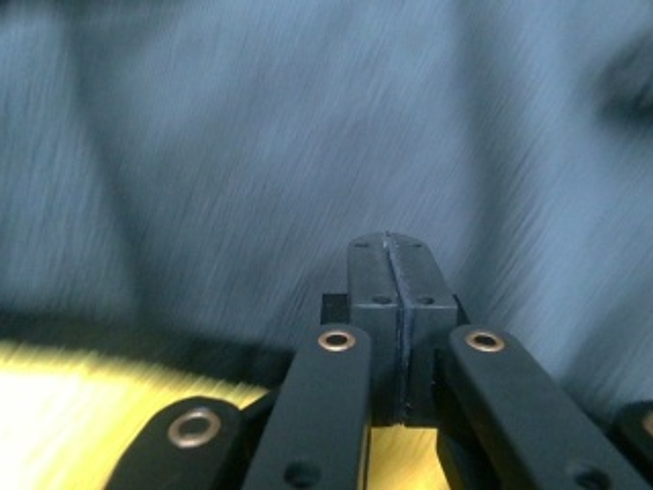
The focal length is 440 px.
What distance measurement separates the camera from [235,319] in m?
0.109

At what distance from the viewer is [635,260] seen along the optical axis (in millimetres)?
122

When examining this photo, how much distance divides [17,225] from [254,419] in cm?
8.5

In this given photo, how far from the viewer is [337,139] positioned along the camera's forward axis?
142 mm

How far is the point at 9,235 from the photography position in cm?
10.8

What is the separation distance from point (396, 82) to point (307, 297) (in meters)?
0.080

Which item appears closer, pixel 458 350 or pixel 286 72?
pixel 458 350

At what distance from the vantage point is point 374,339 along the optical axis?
3.17 inches

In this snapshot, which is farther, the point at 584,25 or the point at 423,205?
the point at 584,25

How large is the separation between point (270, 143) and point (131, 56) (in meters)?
0.056

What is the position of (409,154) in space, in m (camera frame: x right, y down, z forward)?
(0.026, -0.028, 0.137)

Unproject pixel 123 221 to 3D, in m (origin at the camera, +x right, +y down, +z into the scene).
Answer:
(-0.052, -0.006, 0.116)

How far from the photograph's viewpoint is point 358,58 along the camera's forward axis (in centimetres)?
14.7

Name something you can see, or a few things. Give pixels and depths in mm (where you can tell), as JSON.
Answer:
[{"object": "yellow cloth", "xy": [31, 407]}, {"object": "grey towel", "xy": [215, 154], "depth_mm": 139}]

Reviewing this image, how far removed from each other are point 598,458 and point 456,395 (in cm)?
2.4

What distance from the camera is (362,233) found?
121 mm

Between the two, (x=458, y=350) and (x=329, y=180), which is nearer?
(x=458, y=350)

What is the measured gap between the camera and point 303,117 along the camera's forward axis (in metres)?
0.143
